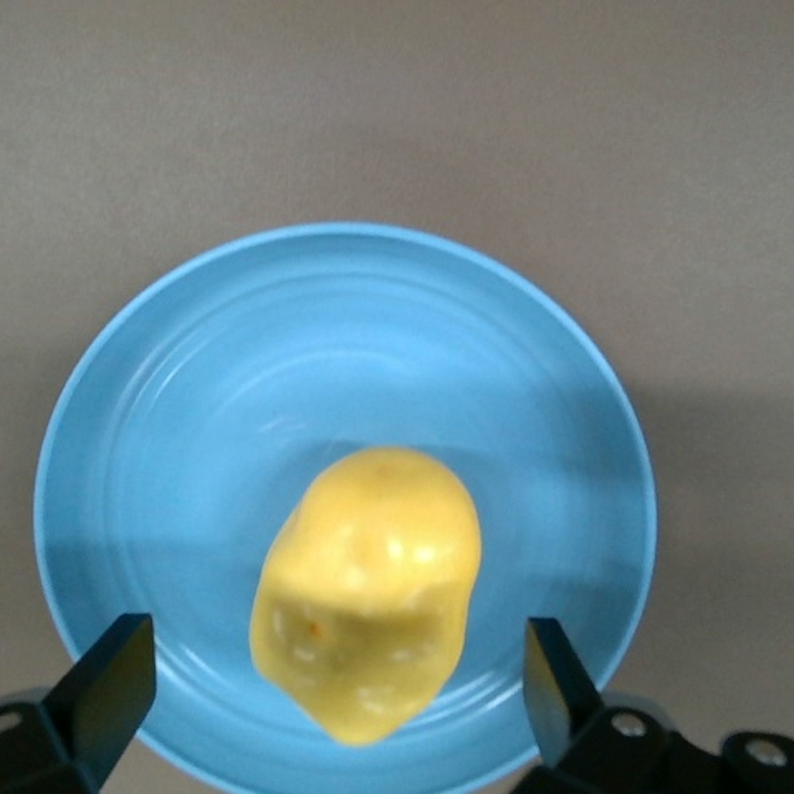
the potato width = 0.07 m
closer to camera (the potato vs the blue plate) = The potato
